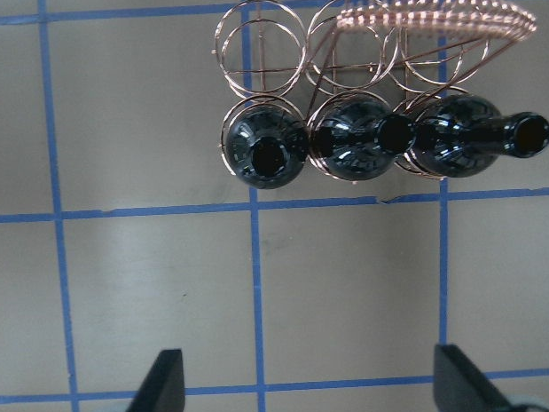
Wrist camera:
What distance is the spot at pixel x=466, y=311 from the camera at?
Approximately 53.2 centimeters.

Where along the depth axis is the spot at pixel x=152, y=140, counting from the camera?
Approximately 50.7 centimeters.

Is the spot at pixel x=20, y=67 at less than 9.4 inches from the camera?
No.

